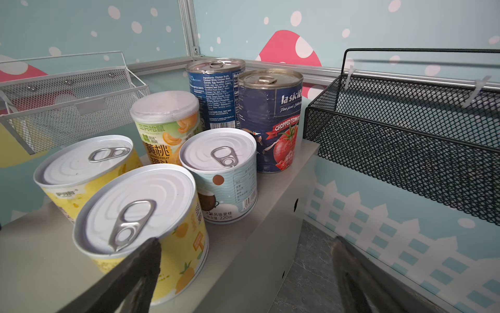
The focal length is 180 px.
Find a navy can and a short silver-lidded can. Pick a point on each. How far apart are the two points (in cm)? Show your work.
Navy can: pixel (269, 88), depth ≈ 17.3 cm
Short silver-lidded can: pixel (217, 155), depth ≈ 16.4 cm
Gap across the image ≈ 7.9 cm
Depth gap = 17.3 − 16.4 = 0.9 cm
Straight-line distance = √(gap across the image² + depth gap²) = √(7.9² + 0.9²) = 8.0 cm
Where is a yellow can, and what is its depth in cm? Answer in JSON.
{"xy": [75, 172], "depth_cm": 15.1}
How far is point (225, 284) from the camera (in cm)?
15.2
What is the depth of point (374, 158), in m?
0.24
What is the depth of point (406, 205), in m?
0.40
